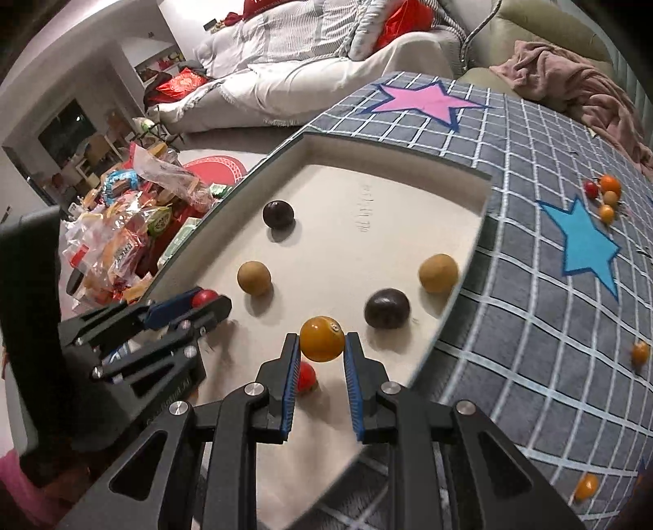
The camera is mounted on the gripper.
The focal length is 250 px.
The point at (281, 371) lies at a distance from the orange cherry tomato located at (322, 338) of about 28mm.
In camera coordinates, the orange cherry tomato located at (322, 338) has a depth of 108mm.
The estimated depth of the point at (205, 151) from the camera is 1736mm.
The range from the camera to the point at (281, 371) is 86mm.
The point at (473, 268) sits 161mm from the camera.
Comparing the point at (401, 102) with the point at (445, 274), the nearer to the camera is the point at (445, 274).
